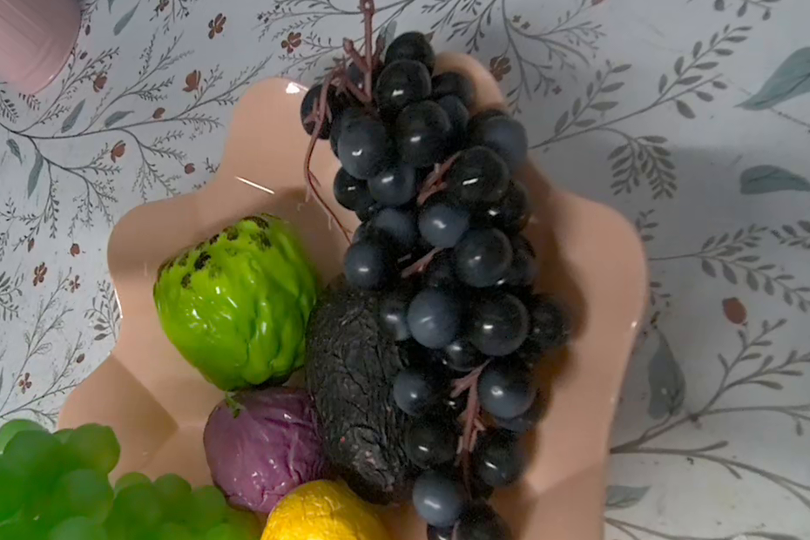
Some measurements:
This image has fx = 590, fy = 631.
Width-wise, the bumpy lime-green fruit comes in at 67 mm.
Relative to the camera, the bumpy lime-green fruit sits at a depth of 236 mm.
